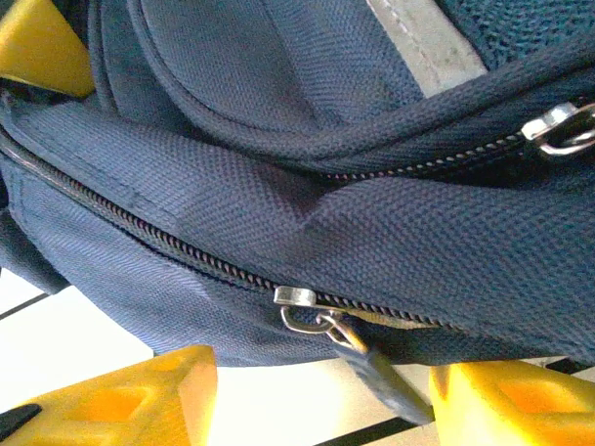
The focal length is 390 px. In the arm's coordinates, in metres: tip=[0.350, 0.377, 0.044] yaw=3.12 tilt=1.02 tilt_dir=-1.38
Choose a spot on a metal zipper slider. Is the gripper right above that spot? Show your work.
Metal zipper slider: pixel (299, 296)
Going straight down, the gripper lands at: (320, 363)
Error right in the picture ≈ 0.005 m (measured parallel to the ground, though from here the point appears left of the landing spot)
Error up in the picture ≈ 0.008 m
Picture right, in the arm's axes = (cos(yaw), sin(yaw)) = (cos(3.12), sin(3.12)) = (-1.000, 0.022)
Picture up, in the arm's axes = (-sin(yaw), cos(yaw)) = (-0.022, -1.000)
Move = error right · picture right + error up · picture up = 0.005 · (-1.000, 0.022) + 0.008 · (-0.022, -1.000) = (-0.005, -0.008) m
Goal = tip + move = (0.350, 0.377) + (-0.005, -0.008) = (0.345, 0.369) m
Length of the move = √((-0.005)² + (-0.008)²) = 0.009 m
Lined up (within 0.02 m)? 0.009 < 0.02, so yes
